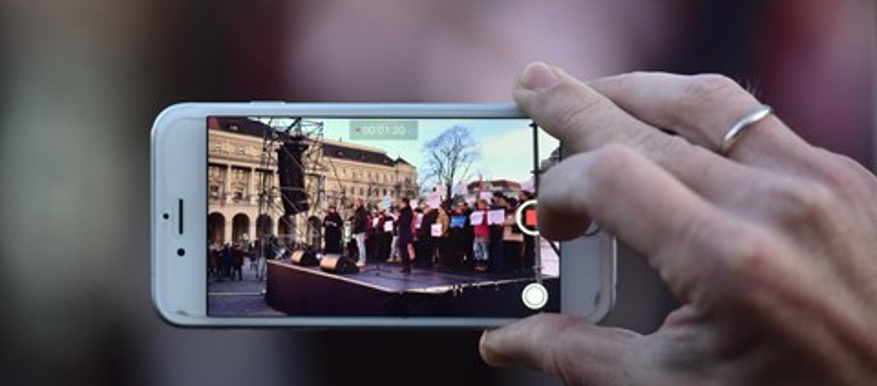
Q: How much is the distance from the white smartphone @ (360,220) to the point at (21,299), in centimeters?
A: around 12.1 centimeters
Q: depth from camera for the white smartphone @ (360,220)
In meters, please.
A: around 0.354 meters
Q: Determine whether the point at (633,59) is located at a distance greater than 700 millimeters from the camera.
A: no
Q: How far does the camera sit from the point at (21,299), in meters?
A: around 0.386 meters
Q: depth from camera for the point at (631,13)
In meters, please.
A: around 0.384 meters
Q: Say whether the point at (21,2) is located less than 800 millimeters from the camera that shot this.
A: yes
